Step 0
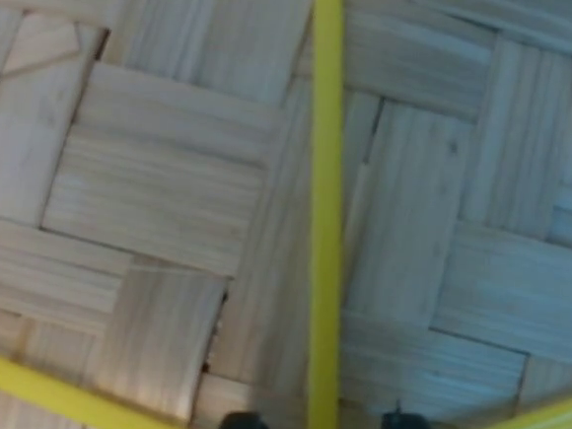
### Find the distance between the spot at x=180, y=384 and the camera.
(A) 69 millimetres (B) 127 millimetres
B

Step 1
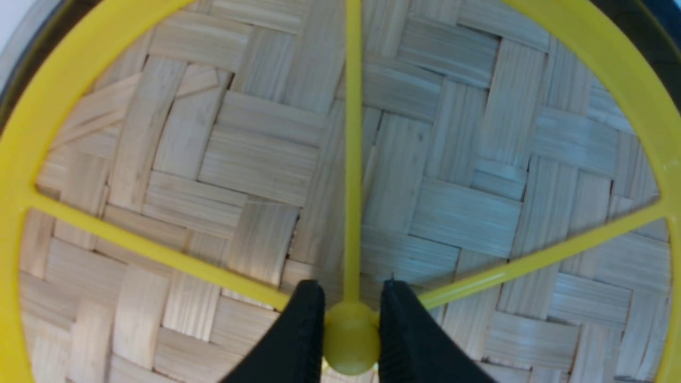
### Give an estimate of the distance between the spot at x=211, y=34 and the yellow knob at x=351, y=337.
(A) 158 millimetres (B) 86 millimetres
B

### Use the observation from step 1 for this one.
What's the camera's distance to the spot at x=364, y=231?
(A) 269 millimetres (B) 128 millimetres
B

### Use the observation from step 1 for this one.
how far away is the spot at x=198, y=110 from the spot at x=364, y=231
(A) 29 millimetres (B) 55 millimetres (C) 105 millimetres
B

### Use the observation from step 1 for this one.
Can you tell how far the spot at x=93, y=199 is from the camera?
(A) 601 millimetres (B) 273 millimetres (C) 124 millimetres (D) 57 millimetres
C

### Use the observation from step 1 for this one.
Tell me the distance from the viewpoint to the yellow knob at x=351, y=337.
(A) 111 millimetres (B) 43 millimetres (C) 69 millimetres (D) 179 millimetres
A

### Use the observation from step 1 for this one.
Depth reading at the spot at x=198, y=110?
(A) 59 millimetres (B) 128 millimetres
B

